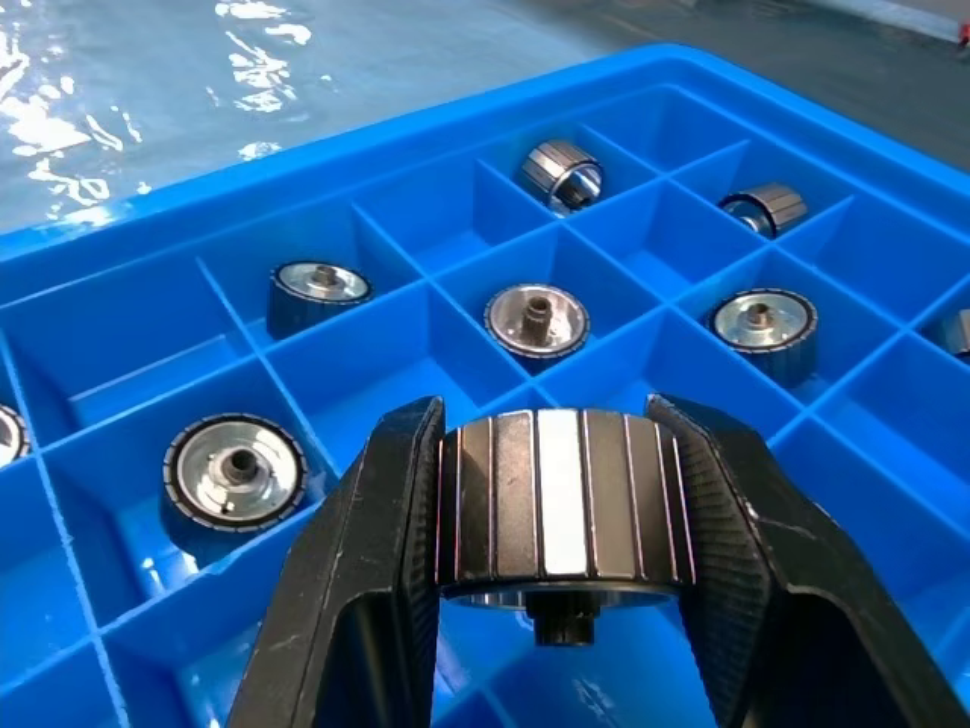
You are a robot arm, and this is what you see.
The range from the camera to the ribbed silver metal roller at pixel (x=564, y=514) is 7 centimetres.
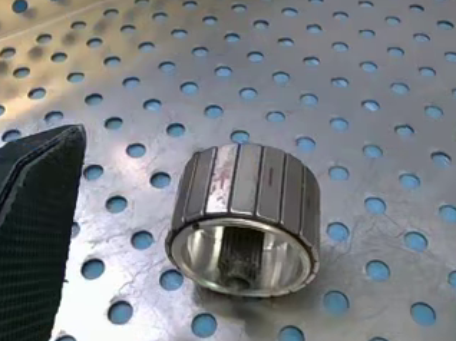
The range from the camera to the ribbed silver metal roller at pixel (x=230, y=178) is 13 centimetres.
